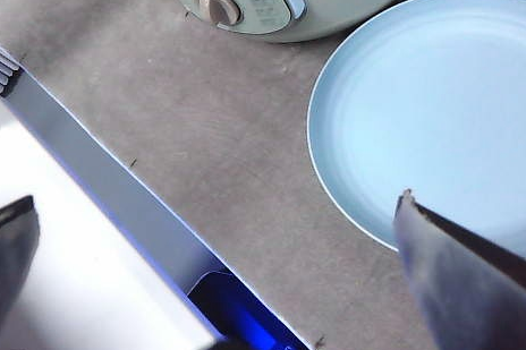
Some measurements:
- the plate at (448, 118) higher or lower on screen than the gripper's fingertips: Higher.
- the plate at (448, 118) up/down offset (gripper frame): Down: 2.5 inches.
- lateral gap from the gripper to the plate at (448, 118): Right: 6.4 inches.
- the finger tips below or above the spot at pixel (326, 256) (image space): Above.
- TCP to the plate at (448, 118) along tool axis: 8.7 inches.
